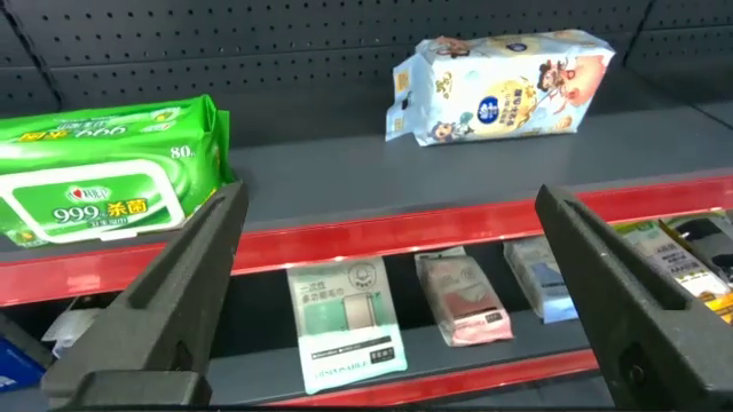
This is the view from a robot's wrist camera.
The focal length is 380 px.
Query: Compute the norm of the vector from the point at (141, 171) to the point at (601, 160). Answer in mm. Leave out the unit.
Result: 454
Query: How long would a straight line from the point at (345, 33) to the point at (616, 92) be in mm? Leave out the unit.
Result: 405
Query: From the camera's point of view, is the point at (141, 171) or the point at (601, 160) farther away?
Result: point at (601, 160)
Query: Tell which is farther away: the point at (77, 20) or the point at (649, 29).
Result: point at (649, 29)
Query: Quick one: depth of the point at (616, 92) in mm? Leave out the unit.
Result: 542
Query: Need depth of the point at (343, 60) from the camera. Answer in mm. Leave out the unit.
Result: 570
Query: How far from the camera would you say the point at (345, 33) is in mm? Leave out the unit.
Result: 548
